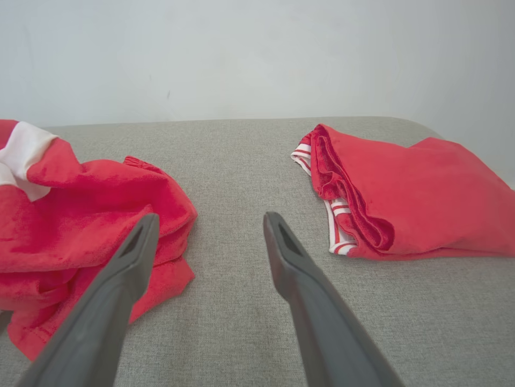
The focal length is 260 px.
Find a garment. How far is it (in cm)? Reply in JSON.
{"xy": [11, 218], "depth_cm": 14.6}
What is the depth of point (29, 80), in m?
0.56
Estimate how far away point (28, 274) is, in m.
0.14
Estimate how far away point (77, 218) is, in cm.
18.2
